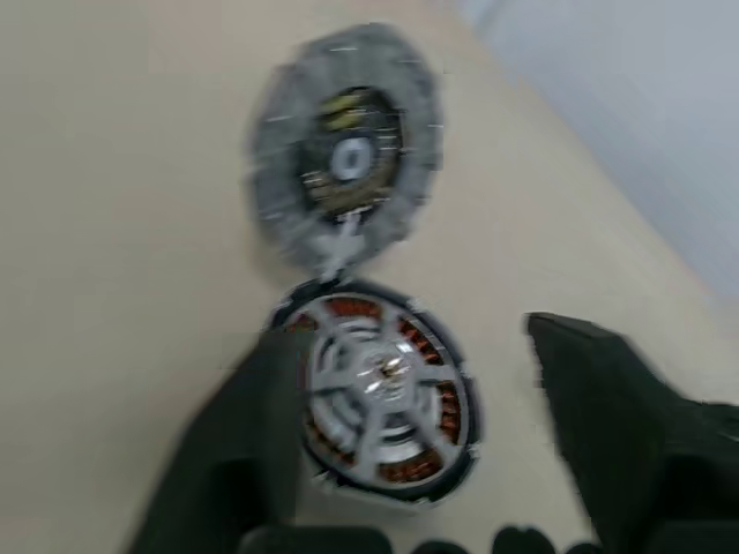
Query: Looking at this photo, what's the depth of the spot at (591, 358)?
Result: 7.9 centimeters
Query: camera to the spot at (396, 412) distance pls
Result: 15.3 centimeters
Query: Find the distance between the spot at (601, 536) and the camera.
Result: 7.6 centimeters
